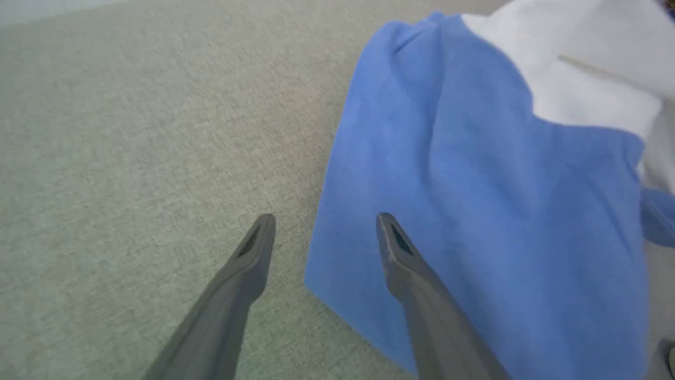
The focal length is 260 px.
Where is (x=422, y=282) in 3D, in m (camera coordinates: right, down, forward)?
(0.024, 0.027, 0.071)

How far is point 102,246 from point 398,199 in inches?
5.29

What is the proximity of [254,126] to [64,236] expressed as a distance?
101 mm

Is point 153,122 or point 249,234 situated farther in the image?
point 153,122

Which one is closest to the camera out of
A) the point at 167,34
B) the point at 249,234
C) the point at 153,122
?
the point at 249,234

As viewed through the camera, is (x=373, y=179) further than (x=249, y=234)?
Yes

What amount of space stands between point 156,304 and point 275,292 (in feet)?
0.154

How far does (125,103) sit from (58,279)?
10.0cm

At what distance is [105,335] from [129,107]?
0.119 metres

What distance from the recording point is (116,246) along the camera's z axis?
0.363ft

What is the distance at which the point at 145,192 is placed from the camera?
0.409 ft

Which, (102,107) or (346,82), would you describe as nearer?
(102,107)

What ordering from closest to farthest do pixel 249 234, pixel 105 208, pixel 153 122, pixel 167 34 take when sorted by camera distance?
pixel 249 234
pixel 105 208
pixel 153 122
pixel 167 34

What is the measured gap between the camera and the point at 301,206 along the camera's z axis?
0.137m

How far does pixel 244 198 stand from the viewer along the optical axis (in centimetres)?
13.3

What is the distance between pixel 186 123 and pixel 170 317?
102 mm

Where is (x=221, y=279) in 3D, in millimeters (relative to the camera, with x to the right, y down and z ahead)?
(-32, 26, 72)

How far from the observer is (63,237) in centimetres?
10.8

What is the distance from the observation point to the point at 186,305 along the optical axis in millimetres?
106

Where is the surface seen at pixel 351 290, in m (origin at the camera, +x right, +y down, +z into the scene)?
(0.007, 0.046, 0.113)

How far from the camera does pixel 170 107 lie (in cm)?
15.3

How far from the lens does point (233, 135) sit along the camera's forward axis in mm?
151

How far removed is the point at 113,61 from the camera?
0.550 feet
